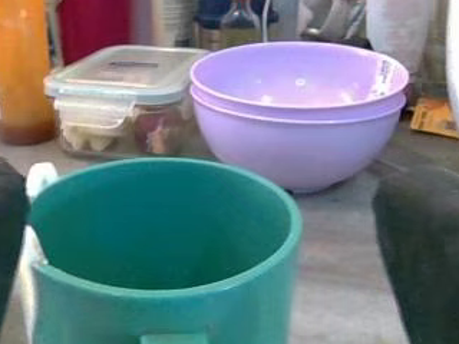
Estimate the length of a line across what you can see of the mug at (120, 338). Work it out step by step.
Actual size: about 7.1 cm
Edge pixels: (30, 338), (287, 338)
Size in pixels = 287 - 30 = 257 px
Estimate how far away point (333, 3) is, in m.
0.540
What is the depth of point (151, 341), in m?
0.135
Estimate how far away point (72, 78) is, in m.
0.436
